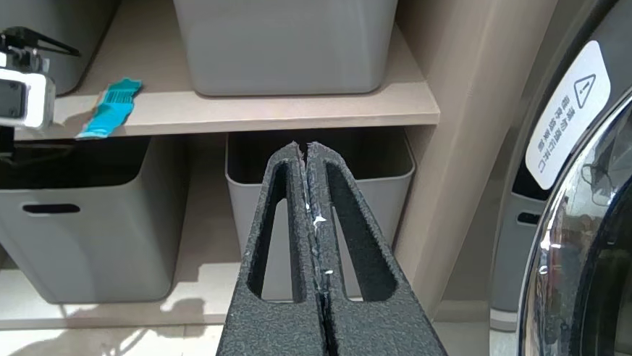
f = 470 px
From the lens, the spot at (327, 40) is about 52.1 cm away.
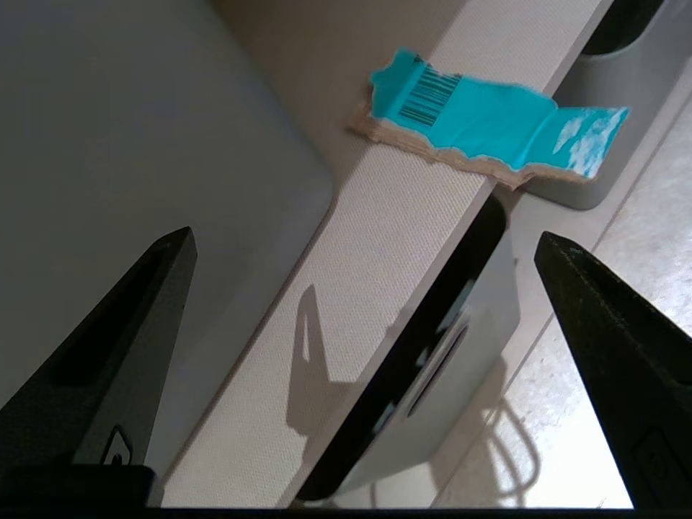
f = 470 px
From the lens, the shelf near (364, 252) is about 26.0 cm away.
